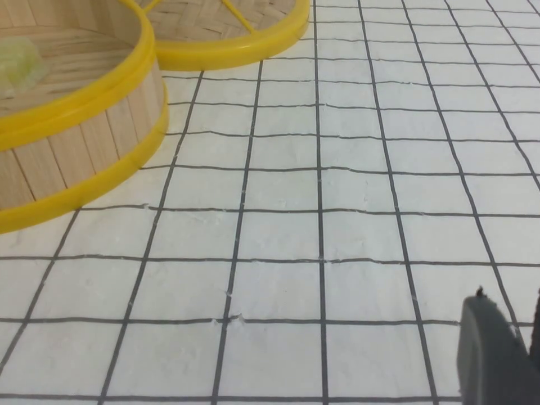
Question: How much distance separates the camera from the steamer located at column 57, row 152? Measure in cm. Just the number.
Answer: 29.2

Question: Need depth of the spot at column 324, row 368 from the camera. Measure in cm. Just the number.
Answer: 22.9

Question: the camera and the spot at column 368, row 217 less than 70 centimeters apart? Write 1 for yes and 0 for no.
Answer: 1

Question: Estimate how far from the lens the spot at column 276, row 65 is. Measure in cm. Just the number.
Answer: 44.1

Question: Is the spot at column 253, row 341 nearer to the camera than the spot at column 422, row 38, or the other way round?
Answer: spot at column 253, row 341

Question: Let me check the distance from the steamer located at column 57, row 152 to the spot at column 368, row 217. Measure in cm. Just the number.
Answer: 17.7

